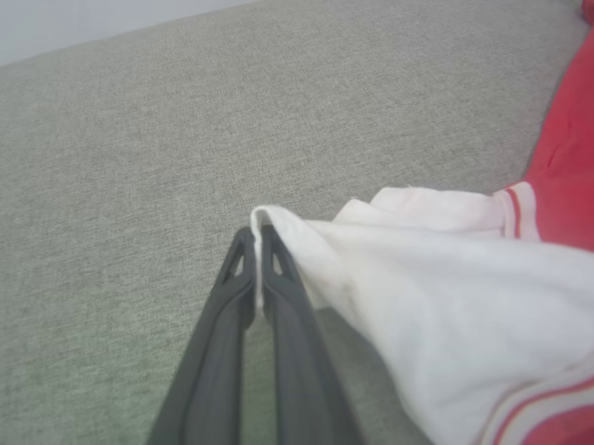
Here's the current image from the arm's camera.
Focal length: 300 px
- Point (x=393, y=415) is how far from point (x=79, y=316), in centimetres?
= 13.0
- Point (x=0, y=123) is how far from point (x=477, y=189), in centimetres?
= 32.8
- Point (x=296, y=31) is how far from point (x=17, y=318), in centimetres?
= 27.2
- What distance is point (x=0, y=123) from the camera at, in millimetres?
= 208
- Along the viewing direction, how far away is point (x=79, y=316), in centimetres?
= 12.2
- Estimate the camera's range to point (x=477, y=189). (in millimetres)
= 151
